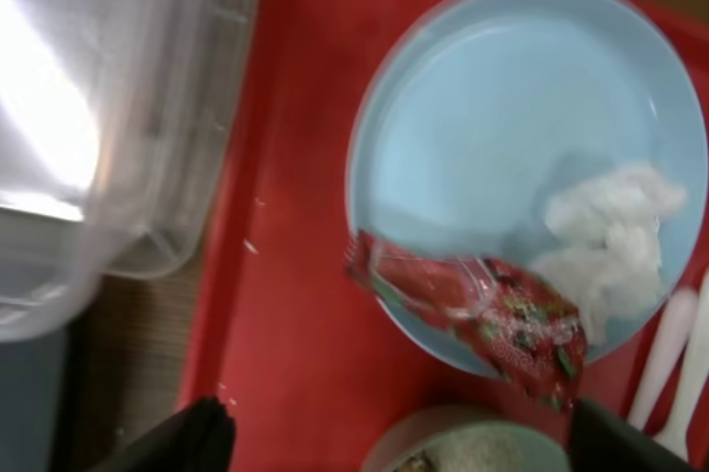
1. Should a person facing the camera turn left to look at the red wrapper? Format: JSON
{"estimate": "yes"}
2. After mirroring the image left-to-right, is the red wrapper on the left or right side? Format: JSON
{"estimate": "left"}
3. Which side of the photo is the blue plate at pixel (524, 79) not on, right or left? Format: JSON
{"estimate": "left"}
